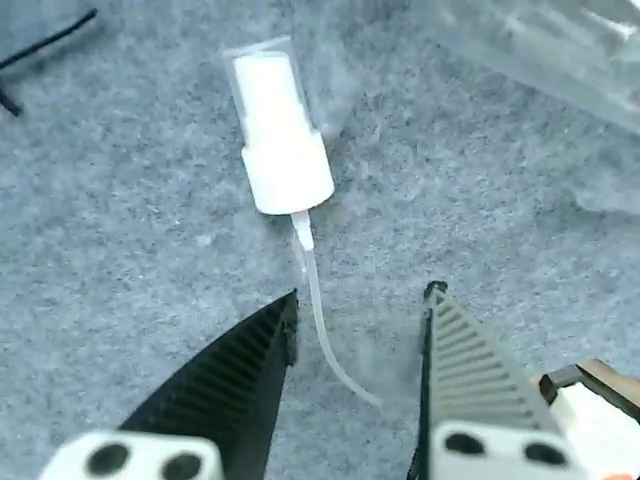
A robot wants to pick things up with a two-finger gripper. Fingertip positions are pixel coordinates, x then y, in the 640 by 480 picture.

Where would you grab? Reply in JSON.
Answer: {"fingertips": [[194, 197], [390, 183]]}

